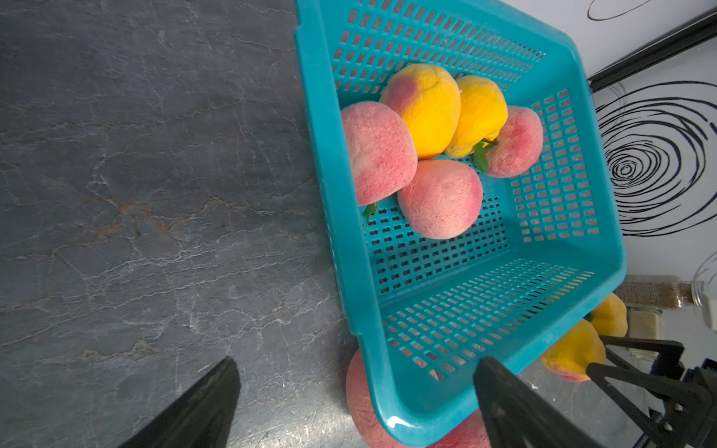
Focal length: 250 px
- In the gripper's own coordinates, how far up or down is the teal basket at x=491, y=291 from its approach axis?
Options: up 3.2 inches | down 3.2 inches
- down 3.2 inches
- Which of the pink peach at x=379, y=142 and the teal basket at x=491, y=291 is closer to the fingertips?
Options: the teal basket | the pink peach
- the pink peach
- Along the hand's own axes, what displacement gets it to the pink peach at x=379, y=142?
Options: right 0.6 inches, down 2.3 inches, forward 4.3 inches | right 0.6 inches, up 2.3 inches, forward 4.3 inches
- right 0.6 inches, up 2.3 inches, forward 4.3 inches
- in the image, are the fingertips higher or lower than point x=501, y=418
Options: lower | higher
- higher
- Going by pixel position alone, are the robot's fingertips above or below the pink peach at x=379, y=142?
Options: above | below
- below
